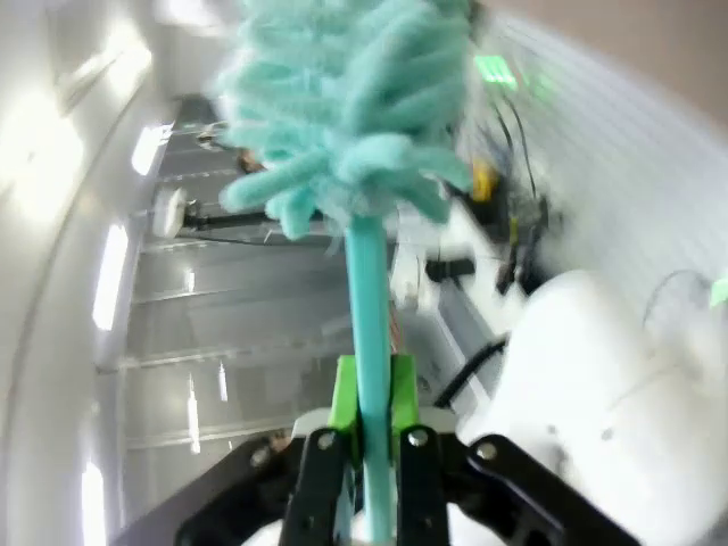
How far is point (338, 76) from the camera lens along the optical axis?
92 mm

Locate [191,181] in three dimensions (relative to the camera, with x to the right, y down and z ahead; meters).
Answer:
(-1.880, -1.102, 4.118)

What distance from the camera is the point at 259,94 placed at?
0.326ft

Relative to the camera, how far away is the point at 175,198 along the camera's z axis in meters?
0.495

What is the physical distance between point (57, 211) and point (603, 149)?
108.45 inches

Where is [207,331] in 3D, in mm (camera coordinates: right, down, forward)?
(-1198, 377, 2974)

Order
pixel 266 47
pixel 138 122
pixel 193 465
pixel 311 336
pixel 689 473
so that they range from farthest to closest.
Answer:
pixel 138 122 > pixel 311 336 > pixel 193 465 > pixel 689 473 > pixel 266 47

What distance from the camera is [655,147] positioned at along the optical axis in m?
0.509

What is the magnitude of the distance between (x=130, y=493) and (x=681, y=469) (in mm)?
2802

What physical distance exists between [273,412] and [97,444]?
4.072ft

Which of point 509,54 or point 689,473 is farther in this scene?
point 509,54

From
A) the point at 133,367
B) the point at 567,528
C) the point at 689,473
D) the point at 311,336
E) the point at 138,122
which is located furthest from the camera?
the point at 138,122

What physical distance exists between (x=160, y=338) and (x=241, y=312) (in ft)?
2.234

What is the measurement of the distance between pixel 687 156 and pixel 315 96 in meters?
0.625

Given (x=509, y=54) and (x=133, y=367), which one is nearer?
(x=509, y=54)

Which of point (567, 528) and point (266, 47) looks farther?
point (266, 47)

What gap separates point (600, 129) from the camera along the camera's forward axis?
624mm

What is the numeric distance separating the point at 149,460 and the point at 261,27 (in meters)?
2.816

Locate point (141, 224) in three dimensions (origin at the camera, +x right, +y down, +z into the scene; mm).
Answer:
(-2148, -558, 3538)

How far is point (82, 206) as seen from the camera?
241.7 centimetres

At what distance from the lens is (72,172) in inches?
88.21

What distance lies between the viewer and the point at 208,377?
2720 millimetres

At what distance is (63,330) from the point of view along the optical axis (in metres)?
1.985
